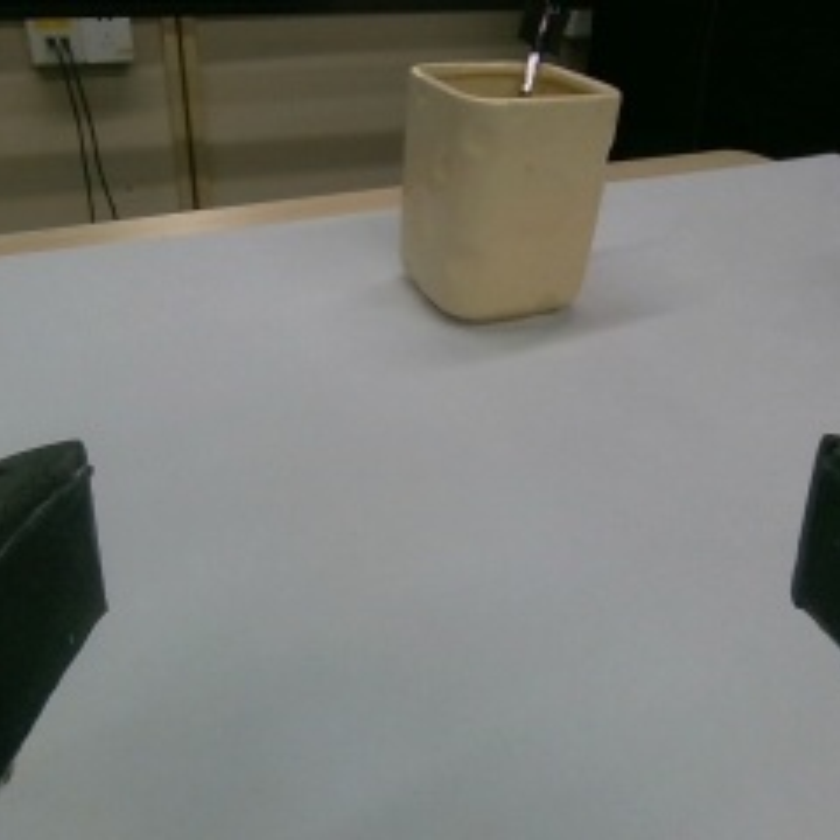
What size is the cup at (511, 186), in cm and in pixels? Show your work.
Actual span ≈ 13.4 cm
Edge pixels: (511, 61), (511, 316)
Span in the image = 316 - 61 = 255 px
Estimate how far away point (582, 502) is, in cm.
27.5
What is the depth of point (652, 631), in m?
0.227
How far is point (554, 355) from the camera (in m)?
0.362
